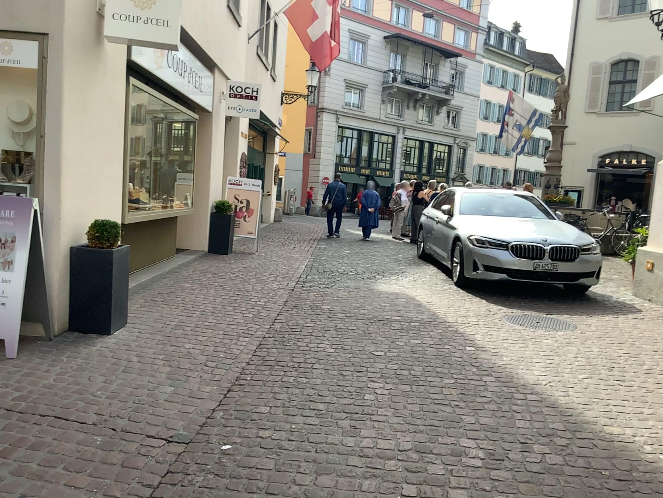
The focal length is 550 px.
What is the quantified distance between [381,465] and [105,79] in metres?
3.78

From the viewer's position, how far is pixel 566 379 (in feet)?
13.0

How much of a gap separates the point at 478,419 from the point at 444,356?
120cm

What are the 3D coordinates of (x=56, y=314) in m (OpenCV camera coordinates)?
(-2.13, 0.51, 4.27)

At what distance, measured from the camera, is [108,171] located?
482cm

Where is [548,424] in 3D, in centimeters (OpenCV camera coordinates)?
(125, 101, 320)

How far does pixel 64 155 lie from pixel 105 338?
1.43 meters

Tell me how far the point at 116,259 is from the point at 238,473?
2411 millimetres

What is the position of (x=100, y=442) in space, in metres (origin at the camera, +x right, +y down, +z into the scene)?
(-1.16, 0.97, 2.76)

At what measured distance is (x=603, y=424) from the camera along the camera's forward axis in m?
3.22

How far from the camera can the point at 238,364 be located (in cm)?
406

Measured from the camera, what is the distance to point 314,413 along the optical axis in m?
3.26

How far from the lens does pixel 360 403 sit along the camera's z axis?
3435mm

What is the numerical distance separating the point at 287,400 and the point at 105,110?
2931 mm

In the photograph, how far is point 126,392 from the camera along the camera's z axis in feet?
11.1

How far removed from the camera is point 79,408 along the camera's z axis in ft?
10.2

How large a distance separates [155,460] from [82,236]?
246 cm

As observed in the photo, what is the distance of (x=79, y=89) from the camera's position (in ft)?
14.0
